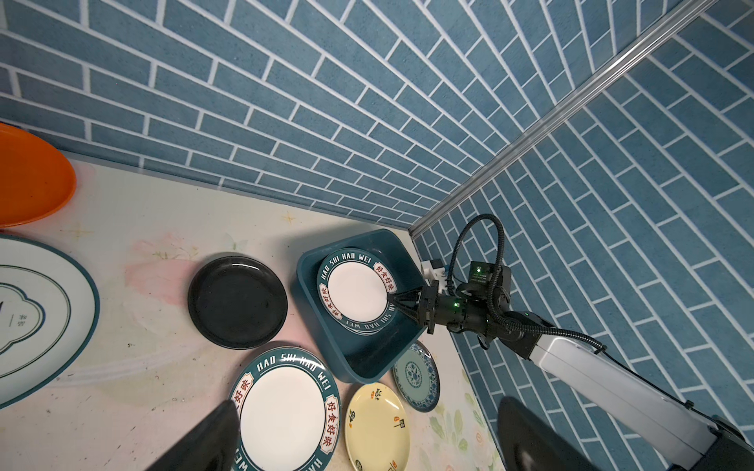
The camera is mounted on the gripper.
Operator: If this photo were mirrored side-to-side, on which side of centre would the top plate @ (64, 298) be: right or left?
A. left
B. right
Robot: B
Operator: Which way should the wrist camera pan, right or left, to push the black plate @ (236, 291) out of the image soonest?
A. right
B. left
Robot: A
